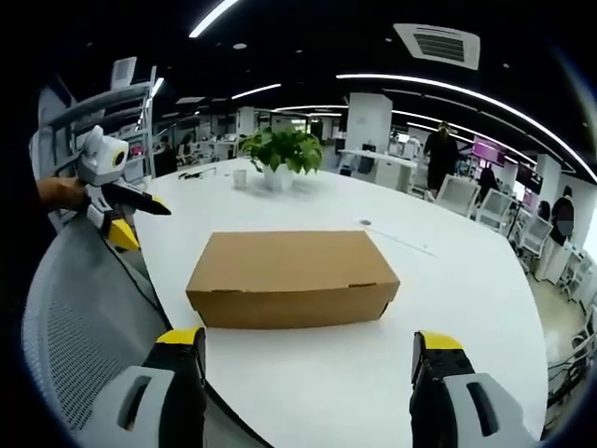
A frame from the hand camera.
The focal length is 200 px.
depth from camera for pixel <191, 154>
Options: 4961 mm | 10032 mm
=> 4961 mm
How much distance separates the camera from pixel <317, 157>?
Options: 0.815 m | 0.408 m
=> 0.815 m
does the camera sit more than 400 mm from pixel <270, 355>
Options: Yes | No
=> No
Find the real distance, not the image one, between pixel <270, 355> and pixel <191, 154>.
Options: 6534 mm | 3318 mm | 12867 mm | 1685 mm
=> 6534 mm
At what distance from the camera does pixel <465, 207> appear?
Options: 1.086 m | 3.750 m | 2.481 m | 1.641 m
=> 1.641 m
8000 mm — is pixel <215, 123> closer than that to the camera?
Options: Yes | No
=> Yes
